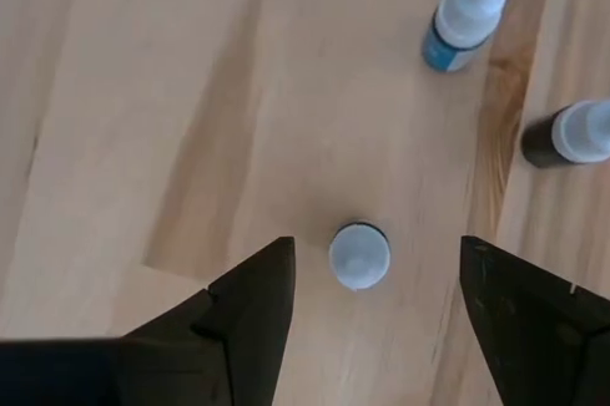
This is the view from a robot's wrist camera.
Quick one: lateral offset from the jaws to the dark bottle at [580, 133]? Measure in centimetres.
Right by 5.4 cm.
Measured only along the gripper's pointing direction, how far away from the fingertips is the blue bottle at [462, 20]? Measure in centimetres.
2.3 cm.
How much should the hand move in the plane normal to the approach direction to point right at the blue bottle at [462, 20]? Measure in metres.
Right by 0.022 m, up by 0.058 m.
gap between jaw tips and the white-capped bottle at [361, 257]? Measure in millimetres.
7 mm.
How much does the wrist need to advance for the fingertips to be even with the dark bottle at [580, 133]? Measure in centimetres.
1.1 cm.
